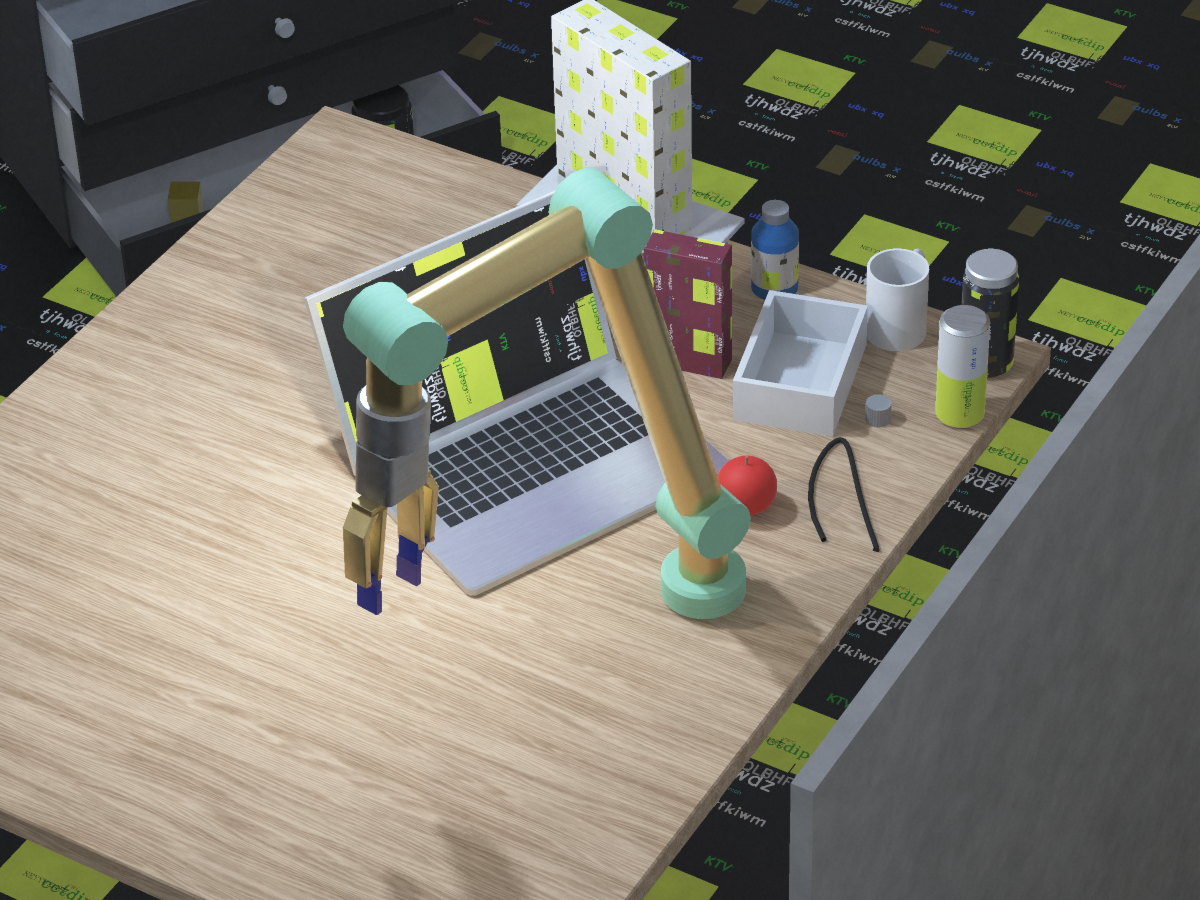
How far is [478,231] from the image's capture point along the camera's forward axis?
3.789 meters

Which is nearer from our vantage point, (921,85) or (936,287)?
(936,287)

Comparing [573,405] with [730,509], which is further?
[573,405]

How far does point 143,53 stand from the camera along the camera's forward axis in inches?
192.82

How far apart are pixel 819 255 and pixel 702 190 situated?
23.2 centimetres

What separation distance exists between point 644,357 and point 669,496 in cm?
24.6

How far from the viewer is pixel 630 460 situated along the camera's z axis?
378.4 cm

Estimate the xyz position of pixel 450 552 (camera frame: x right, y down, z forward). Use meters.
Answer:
(-0.155, 0.106, 3.681)

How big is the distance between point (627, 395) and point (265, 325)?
1.416 ft

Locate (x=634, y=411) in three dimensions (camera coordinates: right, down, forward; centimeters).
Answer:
(3.7, -4.2, 384.4)

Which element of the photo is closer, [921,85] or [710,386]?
[710,386]

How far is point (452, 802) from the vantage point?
342.9 cm

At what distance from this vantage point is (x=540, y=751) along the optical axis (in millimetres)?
3478

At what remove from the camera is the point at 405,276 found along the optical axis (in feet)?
12.317

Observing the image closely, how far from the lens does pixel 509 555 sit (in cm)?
367.6

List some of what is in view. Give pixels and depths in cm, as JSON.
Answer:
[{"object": "bottle", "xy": [774, 251], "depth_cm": 395.8}, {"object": "bin", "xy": [800, 363], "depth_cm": 391.5}]

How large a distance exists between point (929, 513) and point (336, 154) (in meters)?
0.922

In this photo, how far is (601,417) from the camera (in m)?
3.839
